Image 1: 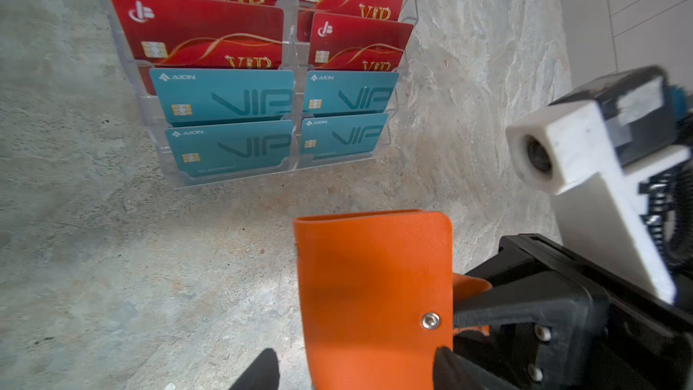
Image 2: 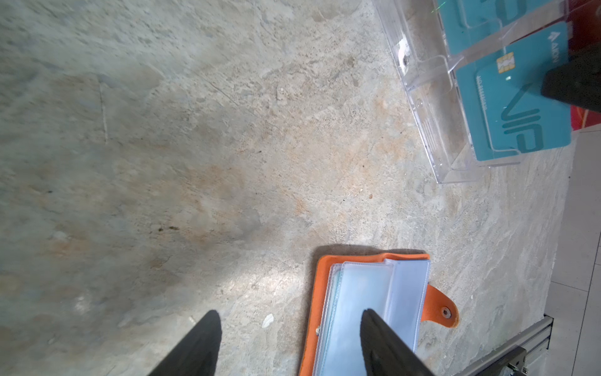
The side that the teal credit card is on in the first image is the left.
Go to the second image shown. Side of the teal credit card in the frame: right.
